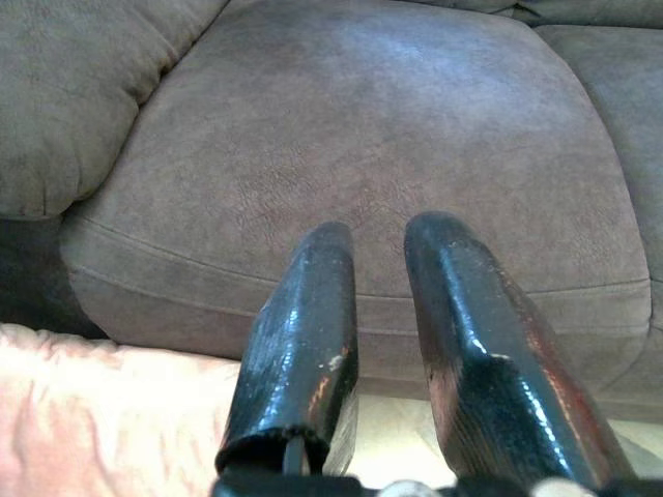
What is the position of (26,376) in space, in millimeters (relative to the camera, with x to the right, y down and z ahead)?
(-266, 122, 359)

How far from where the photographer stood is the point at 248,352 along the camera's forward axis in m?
0.061

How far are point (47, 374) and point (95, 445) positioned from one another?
0.077 meters

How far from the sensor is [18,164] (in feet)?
0.869

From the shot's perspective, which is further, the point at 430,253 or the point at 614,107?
the point at 614,107

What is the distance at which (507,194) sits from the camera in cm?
35.6

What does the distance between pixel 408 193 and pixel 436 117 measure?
9.3 centimetres

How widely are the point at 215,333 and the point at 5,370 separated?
18.2 cm

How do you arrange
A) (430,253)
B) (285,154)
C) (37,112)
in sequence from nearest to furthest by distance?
(430,253) < (37,112) < (285,154)

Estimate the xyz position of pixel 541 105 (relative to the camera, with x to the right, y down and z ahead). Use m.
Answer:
(0.217, -0.137, 0.426)

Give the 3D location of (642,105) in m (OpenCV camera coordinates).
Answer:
(0.349, -0.148, 0.464)

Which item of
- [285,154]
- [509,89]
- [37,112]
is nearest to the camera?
[37,112]

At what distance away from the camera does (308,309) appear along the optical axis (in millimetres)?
60

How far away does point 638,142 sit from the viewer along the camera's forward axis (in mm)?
426

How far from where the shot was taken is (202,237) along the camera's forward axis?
12.95 inches

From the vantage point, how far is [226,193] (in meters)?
0.337

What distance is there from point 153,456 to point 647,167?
0.530 metres

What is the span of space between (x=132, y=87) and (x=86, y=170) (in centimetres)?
9.4

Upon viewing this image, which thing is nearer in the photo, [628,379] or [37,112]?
[37,112]

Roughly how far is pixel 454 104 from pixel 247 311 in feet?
0.906

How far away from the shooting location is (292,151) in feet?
1.163

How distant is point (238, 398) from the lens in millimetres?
57
